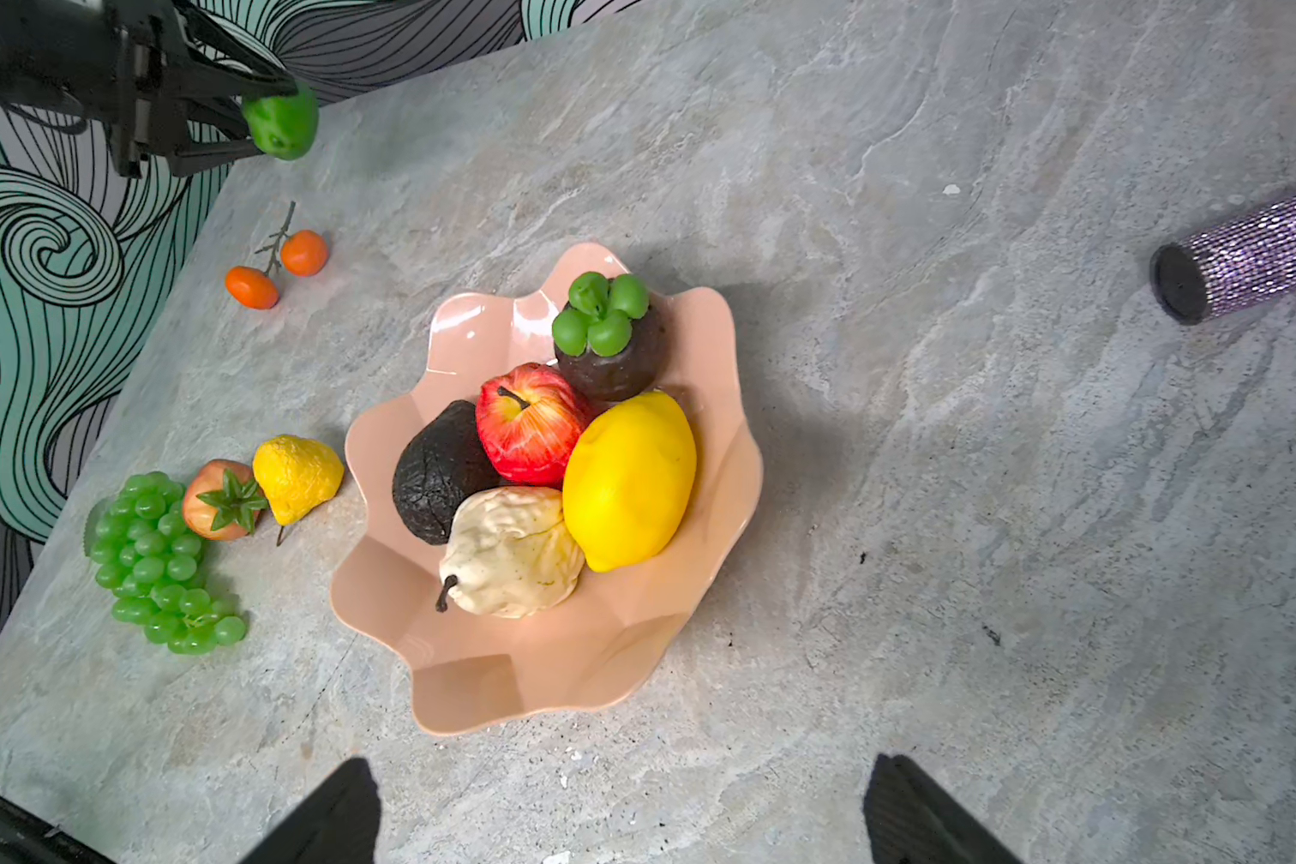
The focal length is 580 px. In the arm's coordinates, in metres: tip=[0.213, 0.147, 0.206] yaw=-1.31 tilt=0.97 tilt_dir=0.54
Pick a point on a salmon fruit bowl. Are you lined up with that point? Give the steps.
Salmon fruit bowl: at (531, 692)
Where the gripper would land if lowered vertically: (779, 767)
Error right in the image ≈ -0.105 m
Error up in the image ≈ 0.030 m
Image right, in the arm's axes = (cos(yaw), sin(yaw)) = (cos(-1.31), sin(-1.31)) = (0.258, -0.966)
Image up, in the arm's axes = (-sin(yaw), cos(yaw)) = (0.966, 0.258)
Move = error right × image right + error up × image up = -0.105 × (0.258, -0.966) + 0.030 × (0.966, 0.258) = (0.002, 0.109) m
New position = tip + move = (0.213, 0.147) + (0.002, 0.109) = (0.215, 0.256) m
Distance to move = √(0.002² + 0.109²) = 0.109 m
Lined up (within 0.02 m)? 0.109 ≥ 0.02, so no
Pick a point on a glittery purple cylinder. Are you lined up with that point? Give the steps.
Glittery purple cylinder: at (1287, 237)
Where the gripper would land if lowered vertically: (779, 767)
Error right in the image ≈ 0.228 m
Error up in the image ≈ 0.179 m
Image right, in the arm's axes = (cos(yaw), sin(yaw)) = (cos(-1.31), sin(-1.31)) = (0.258, -0.966)
Image up, in the arm's axes = (-sin(yaw), cos(yaw)) = (0.966, 0.258)
Move = error right × image right + error up × image up = 0.228 × (0.258, -0.966) + 0.179 × (0.966, 0.258) = (0.232, -0.174) m
New position = tip + move = (0.213, 0.147) + (0.232, -0.174) = (0.445, -0.027) m
Distance to move = √(0.232² + (-0.174)²) = 0.290 m
Lined up (within 0.02 m)? 0.290 ≥ 0.02, so no
